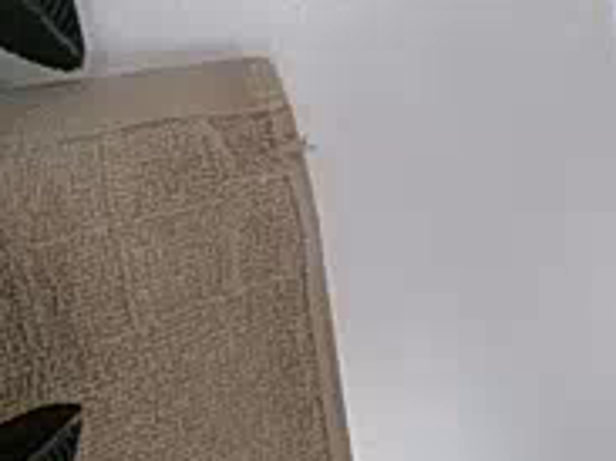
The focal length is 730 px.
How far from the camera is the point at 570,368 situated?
1.112ft

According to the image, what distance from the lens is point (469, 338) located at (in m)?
0.30

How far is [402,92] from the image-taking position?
277 millimetres

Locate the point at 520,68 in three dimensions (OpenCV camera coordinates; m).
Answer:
(0.092, -0.070, 0.309)

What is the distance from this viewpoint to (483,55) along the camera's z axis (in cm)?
29.8

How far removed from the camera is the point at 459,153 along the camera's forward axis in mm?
294

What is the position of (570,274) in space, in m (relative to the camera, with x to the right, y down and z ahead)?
(0.124, 0.021, 0.335)

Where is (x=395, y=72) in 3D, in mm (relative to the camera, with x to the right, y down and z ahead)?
(34, -60, 275)

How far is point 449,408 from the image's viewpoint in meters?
0.30

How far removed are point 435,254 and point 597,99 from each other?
0.406ft

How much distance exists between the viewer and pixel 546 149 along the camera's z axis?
322 mm

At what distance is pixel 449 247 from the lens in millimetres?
293

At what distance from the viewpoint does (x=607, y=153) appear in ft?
1.14
